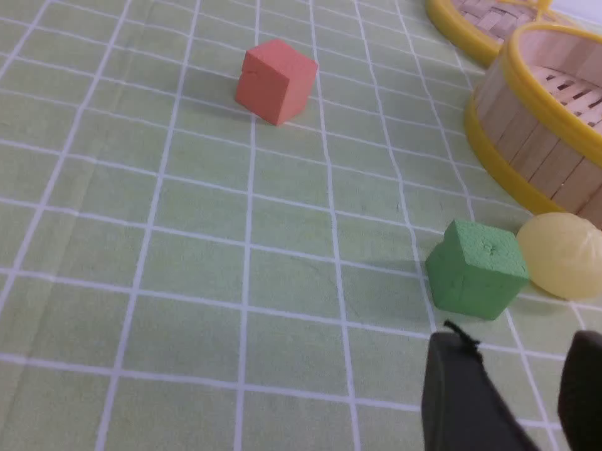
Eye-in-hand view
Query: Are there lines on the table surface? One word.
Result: Yes
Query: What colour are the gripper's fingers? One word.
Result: Black
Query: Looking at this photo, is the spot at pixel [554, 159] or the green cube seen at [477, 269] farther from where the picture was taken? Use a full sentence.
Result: Looking at the spot at pixel [554, 159] and the green cube seen at [477, 269], the one further back is the spot at pixel [554, 159].
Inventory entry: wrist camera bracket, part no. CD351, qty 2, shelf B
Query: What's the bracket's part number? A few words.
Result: Part no. CD351
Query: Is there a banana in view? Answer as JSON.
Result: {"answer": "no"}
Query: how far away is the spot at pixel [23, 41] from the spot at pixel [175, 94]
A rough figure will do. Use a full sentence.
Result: The Euclidean distance from the spot at pixel [175, 94] to the spot at pixel [23, 41] measures 92 mm.
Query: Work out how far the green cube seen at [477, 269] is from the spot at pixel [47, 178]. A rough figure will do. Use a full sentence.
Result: The estimated distance from the spot at pixel [47, 178] to the green cube seen at [477, 269] is 204 mm.
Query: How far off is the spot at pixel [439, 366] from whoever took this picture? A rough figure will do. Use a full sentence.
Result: The distance from the camera to the spot at pixel [439, 366] is 102 mm.
